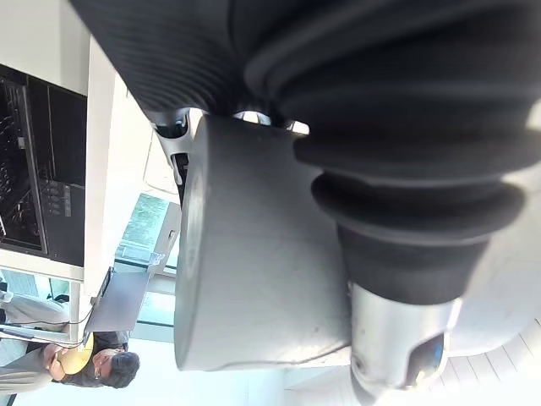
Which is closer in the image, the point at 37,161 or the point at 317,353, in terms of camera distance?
the point at 317,353

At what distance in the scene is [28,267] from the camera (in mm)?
769

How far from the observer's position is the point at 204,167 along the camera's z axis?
7.8 centimetres

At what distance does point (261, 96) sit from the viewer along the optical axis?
0.072m

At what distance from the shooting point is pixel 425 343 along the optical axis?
6.7 centimetres

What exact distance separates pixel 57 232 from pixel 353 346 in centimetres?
85.6

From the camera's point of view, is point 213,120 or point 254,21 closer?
point 254,21

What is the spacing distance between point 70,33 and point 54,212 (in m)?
0.460

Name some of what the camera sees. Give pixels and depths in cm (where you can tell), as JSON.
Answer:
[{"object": "white bench", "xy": [106, 168], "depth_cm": 53.5}, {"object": "cup", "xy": [254, 245], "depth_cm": 7.4}, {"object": "dark dishwasher", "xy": [34, 168], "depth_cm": 53.0}, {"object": "person", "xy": [117, 369]}]

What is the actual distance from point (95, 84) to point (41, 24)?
0.293ft

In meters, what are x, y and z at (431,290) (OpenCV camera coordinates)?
(0.037, 0.019, 0.061)

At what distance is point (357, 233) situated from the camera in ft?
0.216

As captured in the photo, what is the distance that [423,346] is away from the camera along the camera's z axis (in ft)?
0.222

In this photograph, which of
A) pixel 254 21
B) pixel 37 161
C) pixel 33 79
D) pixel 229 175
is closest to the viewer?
pixel 254 21

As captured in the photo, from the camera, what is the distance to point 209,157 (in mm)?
77

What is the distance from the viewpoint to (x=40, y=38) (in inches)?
13.81

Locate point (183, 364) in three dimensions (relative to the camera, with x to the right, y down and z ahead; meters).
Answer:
(-0.028, 0.047, 0.077)

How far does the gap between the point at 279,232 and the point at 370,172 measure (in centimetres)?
3.3
